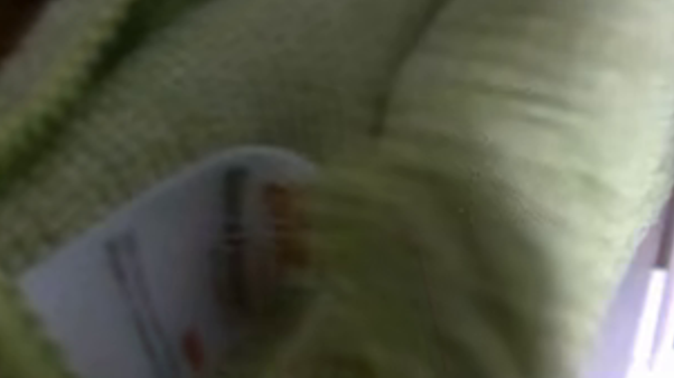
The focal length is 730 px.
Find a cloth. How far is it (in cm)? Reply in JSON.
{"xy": [406, 10], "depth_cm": 9.3}
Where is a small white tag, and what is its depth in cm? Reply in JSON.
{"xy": [144, 294], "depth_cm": 7.3}
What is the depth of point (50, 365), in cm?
6.6
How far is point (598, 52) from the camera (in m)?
0.091
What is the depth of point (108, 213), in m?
0.069
